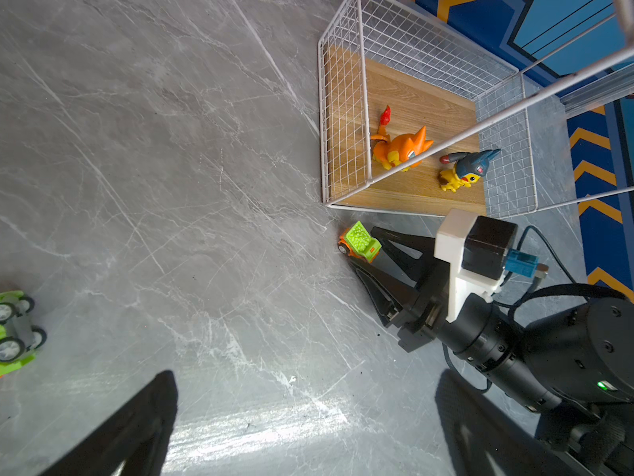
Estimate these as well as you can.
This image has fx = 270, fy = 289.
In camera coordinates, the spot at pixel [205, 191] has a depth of 25.1 centimetres.
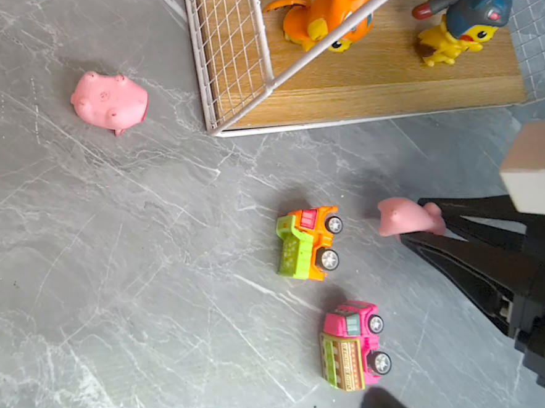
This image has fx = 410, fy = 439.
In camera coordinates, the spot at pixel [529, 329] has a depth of 26.9 centimetres.
